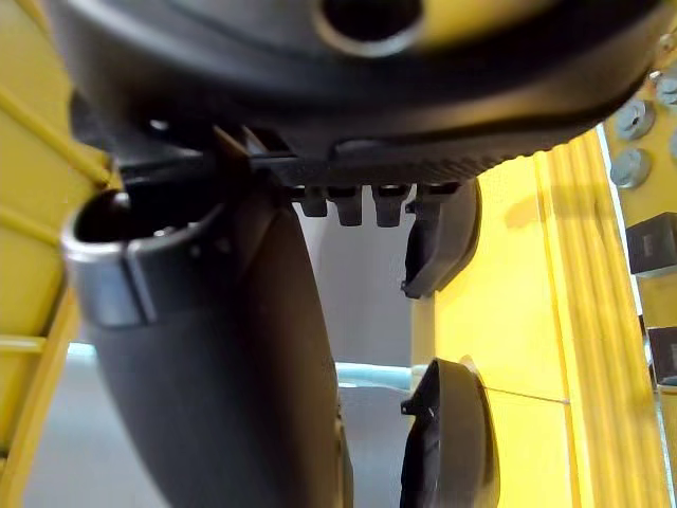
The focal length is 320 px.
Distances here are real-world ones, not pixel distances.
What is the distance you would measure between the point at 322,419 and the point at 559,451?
0.604ft

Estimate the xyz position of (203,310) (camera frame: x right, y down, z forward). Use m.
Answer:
(-0.022, 0.008, 0.049)

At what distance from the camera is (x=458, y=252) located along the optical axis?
0.339 m

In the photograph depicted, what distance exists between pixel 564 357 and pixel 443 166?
18.2cm

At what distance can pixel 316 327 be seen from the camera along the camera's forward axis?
0.272 ft

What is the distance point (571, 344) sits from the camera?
0.601ft

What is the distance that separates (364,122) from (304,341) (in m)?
0.048

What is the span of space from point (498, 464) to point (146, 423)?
29.1 cm

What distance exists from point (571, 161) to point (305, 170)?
0.699ft

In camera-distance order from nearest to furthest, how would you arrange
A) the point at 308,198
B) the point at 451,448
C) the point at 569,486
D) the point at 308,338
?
the point at 308,338 → the point at 308,198 → the point at 569,486 → the point at 451,448

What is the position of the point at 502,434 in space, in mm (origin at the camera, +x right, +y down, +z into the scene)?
(126, 139, 257)

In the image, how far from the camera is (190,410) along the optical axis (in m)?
0.052

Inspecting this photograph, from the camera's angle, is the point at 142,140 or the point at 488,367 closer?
the point at 142,140

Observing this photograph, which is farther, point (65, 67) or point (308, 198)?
point (308, 198)

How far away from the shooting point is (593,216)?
0.629 ft

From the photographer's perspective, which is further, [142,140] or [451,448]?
[451,448]

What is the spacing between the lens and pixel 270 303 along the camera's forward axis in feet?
0.199

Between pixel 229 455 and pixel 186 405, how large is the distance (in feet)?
0.042

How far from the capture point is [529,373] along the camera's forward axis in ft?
0.742

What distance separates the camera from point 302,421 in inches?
2.69

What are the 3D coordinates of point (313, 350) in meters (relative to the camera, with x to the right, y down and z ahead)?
(-0.008, 0.022, 0.078)

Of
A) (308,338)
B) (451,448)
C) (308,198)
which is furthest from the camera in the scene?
(451,448)

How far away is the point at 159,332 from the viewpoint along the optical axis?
0.047 meters
